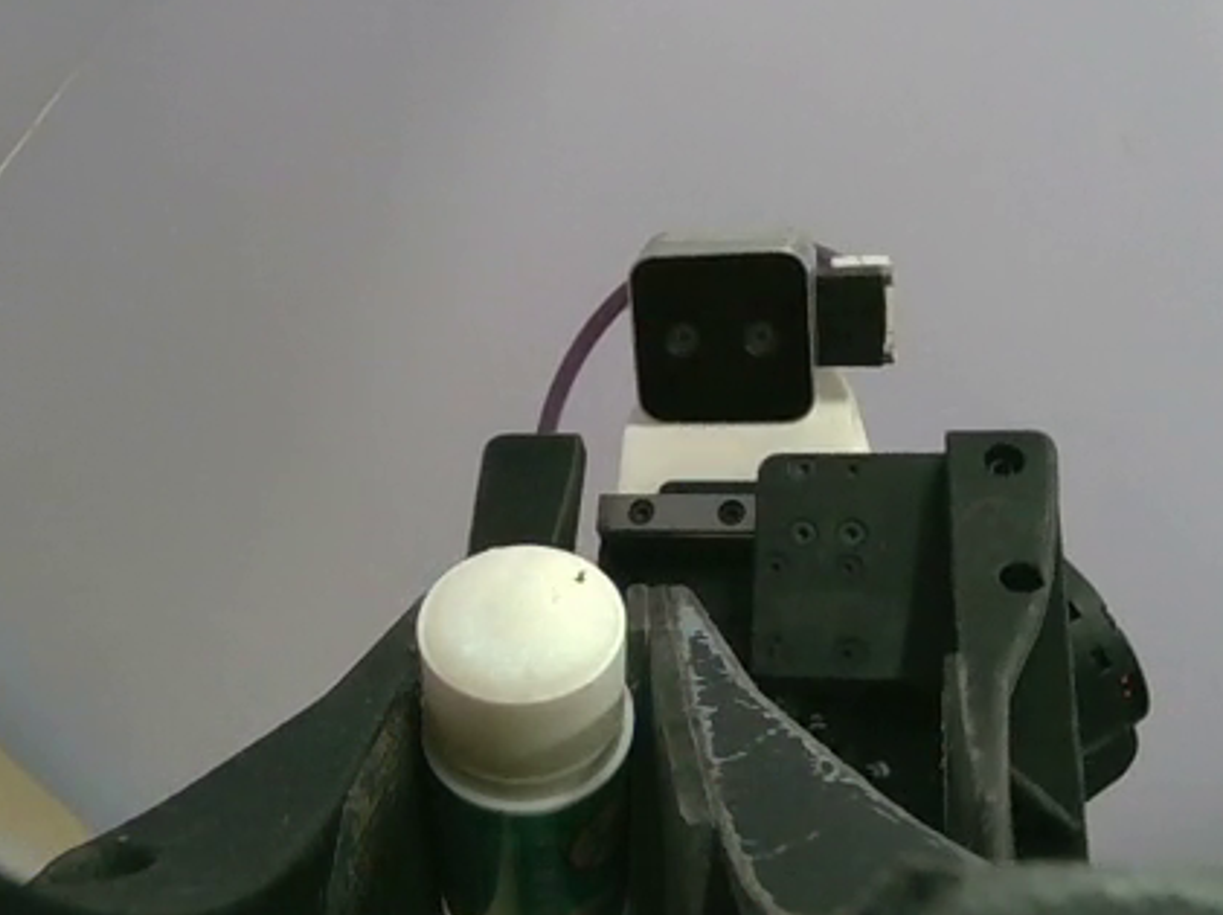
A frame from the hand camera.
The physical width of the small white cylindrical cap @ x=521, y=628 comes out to 17 mm.
